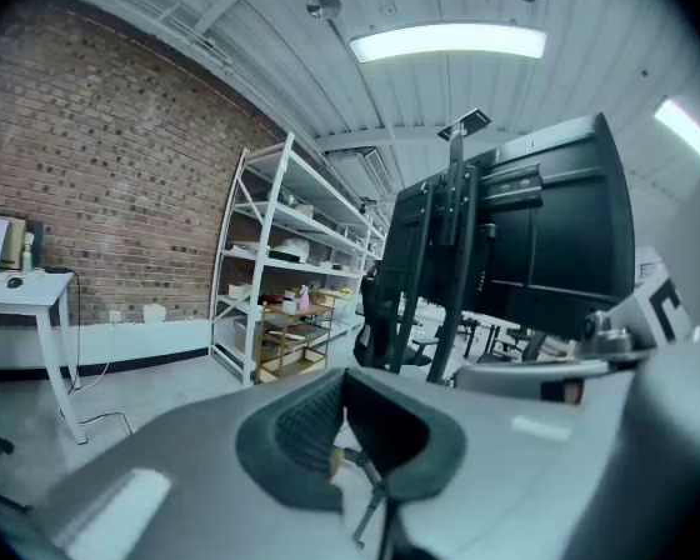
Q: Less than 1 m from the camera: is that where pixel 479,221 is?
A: Yes
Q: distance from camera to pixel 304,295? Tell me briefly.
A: Looks like 1.53 m.
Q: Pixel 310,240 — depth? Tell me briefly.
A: 2.66 m from the camera.
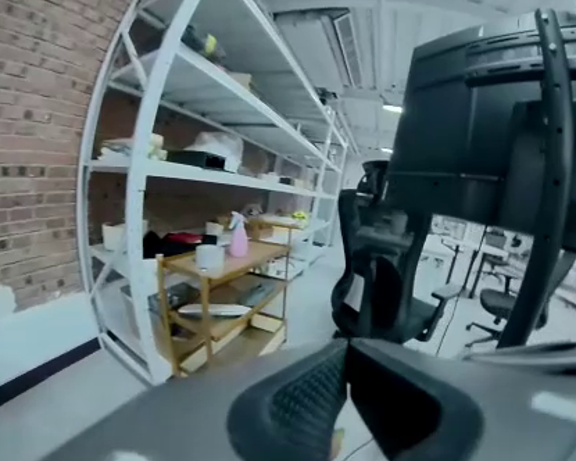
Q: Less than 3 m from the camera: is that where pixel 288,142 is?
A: Yes
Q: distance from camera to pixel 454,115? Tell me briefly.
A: Looks like 0.42 m.
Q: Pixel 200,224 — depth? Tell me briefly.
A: 1.72 m from the camera.
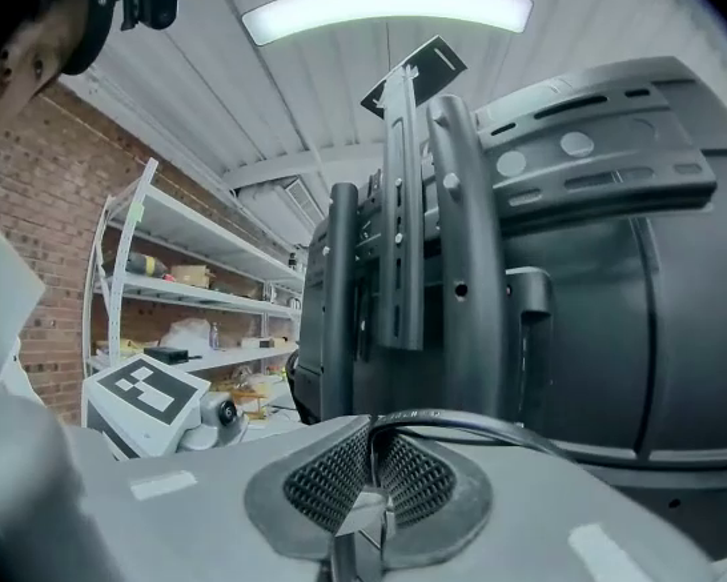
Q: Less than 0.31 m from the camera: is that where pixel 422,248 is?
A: Yes
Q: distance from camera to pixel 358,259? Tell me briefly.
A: Looks like 0.33 m.
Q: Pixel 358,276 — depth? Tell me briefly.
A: 0.35 m from the camera.
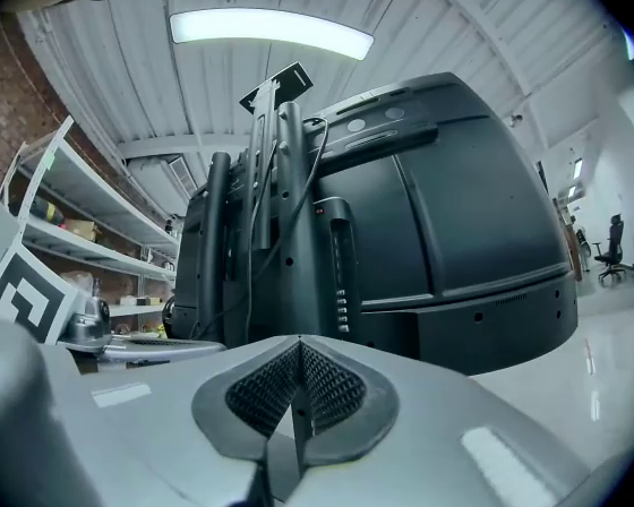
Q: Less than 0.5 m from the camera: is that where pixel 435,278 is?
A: Yes
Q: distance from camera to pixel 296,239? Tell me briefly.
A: Looks like 0.20 m.
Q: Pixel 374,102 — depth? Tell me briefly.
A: 0.24 m from the camera.
